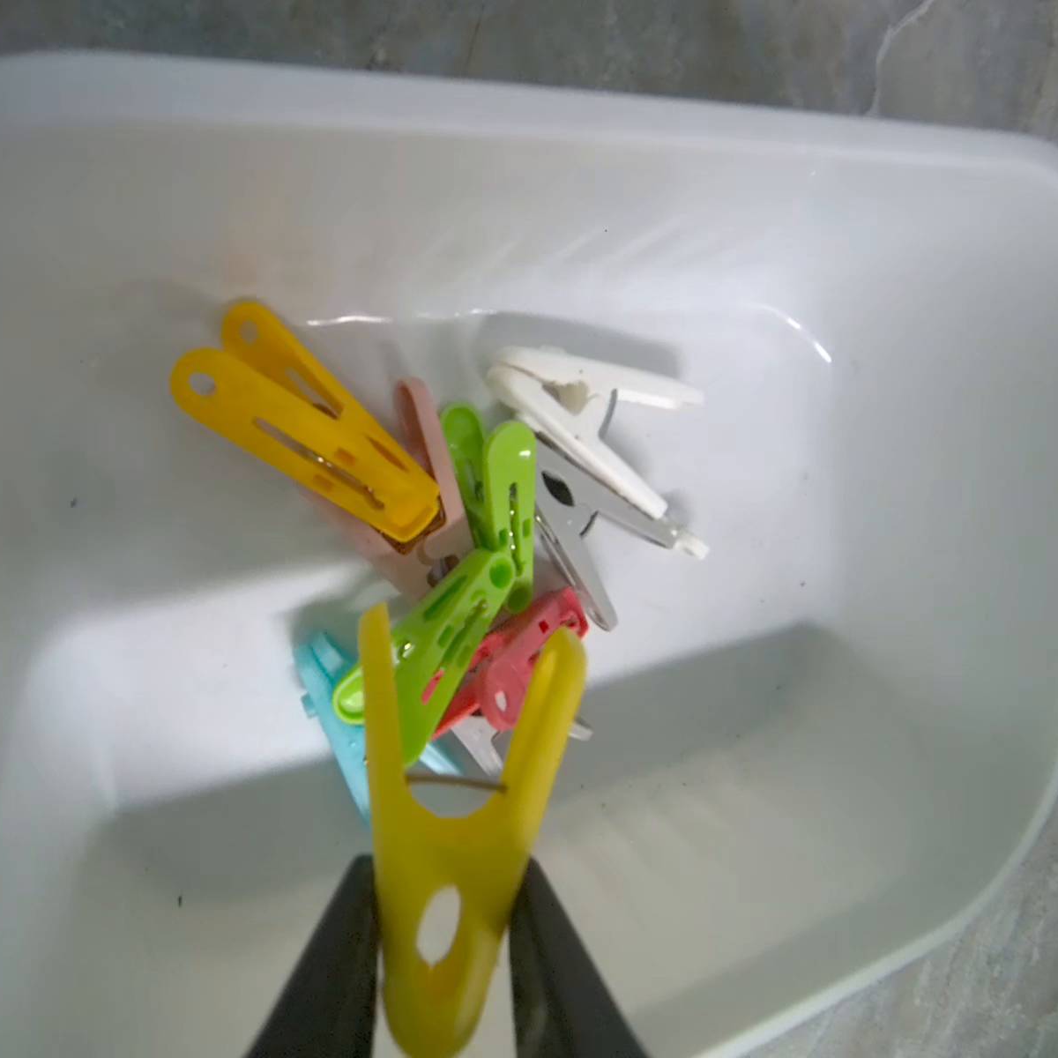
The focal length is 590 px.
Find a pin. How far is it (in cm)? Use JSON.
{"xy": [492, 465], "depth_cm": 13.5}
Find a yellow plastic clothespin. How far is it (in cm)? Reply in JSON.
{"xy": [433, 853], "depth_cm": 8.3}
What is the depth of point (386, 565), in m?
0.14
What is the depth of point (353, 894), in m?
0.08
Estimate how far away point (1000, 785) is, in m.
0.16
